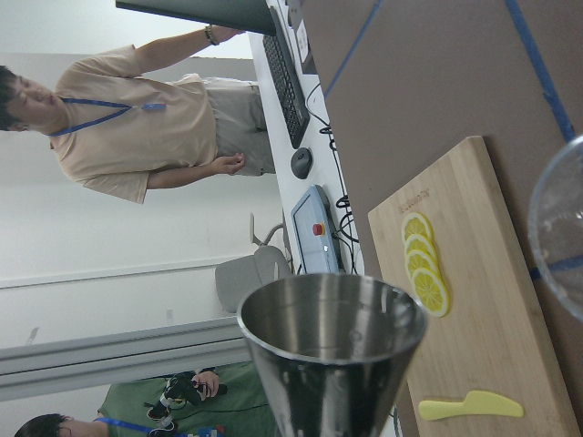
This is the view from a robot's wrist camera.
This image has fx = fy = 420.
please estimate depth for point (x=472, y=154)
Tell me briefly.
That's 42.1 cm.

Report the depth value at point (x=314, y=222). Tell me briefly.
Its depth is about 109.5 cm.

closest to cam between point (x=301, y=161) and point (x=496, y=111)? Tell me briefly.
The nearer one is point (x=496, y=111).

which is deeper point (x=31, y=376) or point (x=379, y=154)
Tell me briefly.
That would be point (x=379, y=154).

What's the spatial distance between point (x=379, y=154) and point (x=31, y=376)? Tell me briefly.
Estimated: 53.7 cm.

Camera distance of point (x=341, y=36)? Tell me briefly.
Roughly 69.4 cm.

how far is it point (x=301, y=161) to point (x=496, y=111)
Tell me briefly.
Straight line: 78.6 cm.

